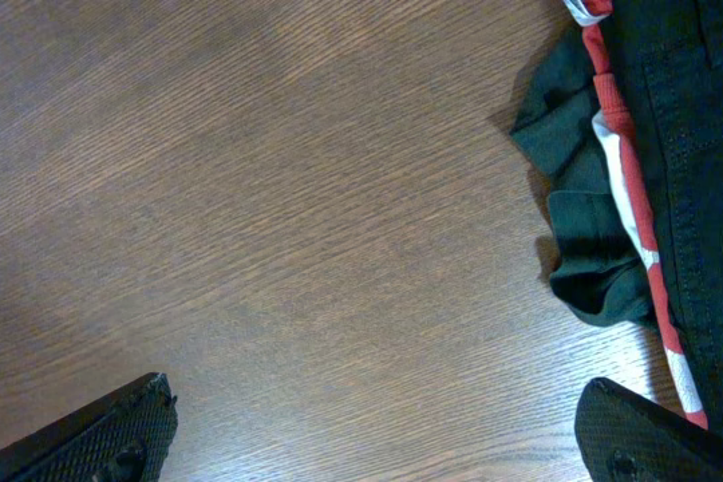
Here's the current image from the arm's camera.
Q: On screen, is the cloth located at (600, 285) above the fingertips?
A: Yep
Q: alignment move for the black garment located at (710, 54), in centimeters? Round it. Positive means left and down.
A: -15, -7
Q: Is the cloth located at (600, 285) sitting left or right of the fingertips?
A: right
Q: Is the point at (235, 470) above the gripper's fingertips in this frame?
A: Nope
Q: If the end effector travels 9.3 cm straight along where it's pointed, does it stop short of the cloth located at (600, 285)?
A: Yep
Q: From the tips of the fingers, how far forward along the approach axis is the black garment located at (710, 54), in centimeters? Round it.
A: 14
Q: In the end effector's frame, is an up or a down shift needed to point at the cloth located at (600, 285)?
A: down
